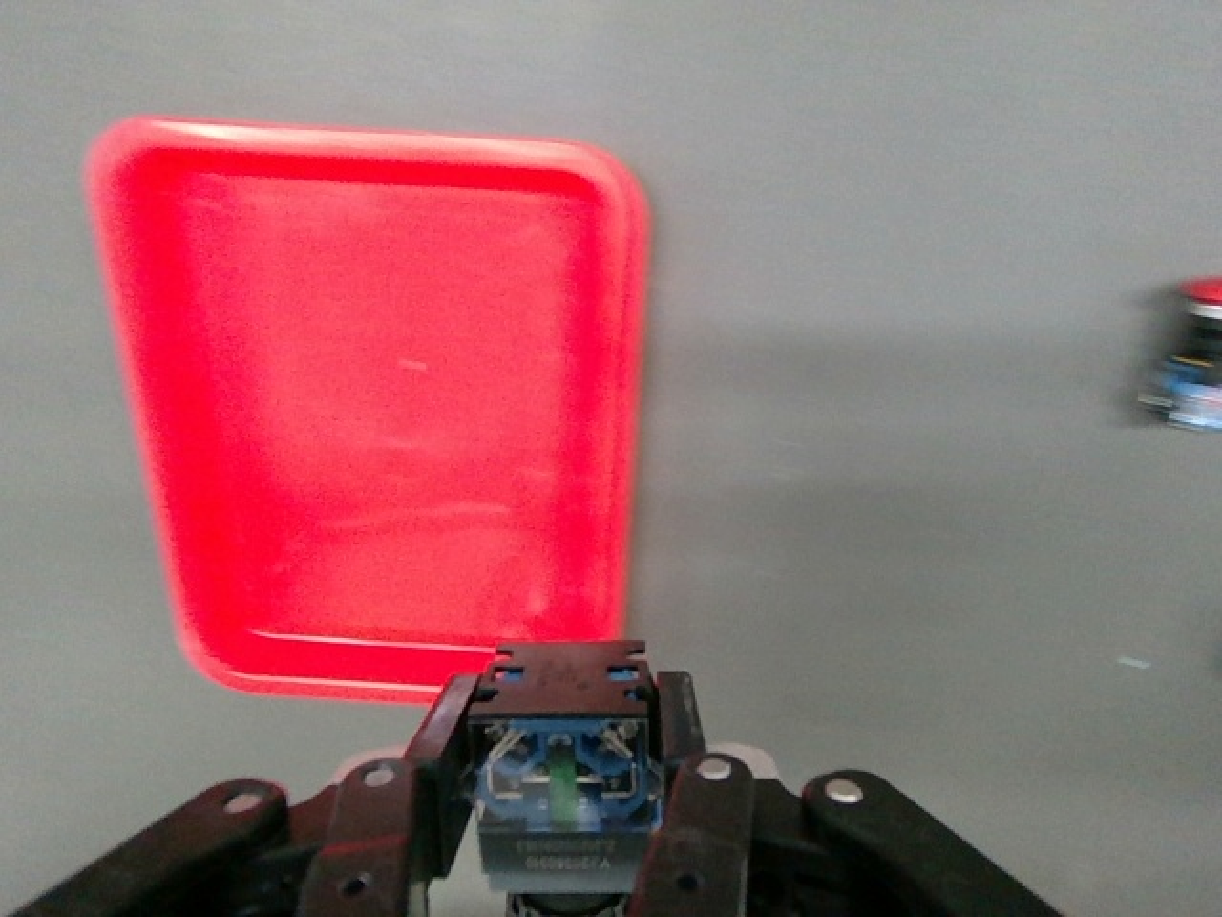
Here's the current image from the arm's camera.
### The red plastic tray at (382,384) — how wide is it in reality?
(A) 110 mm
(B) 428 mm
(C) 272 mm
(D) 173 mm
(C)

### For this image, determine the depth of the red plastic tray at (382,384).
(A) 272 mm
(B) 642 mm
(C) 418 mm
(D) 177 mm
(C)

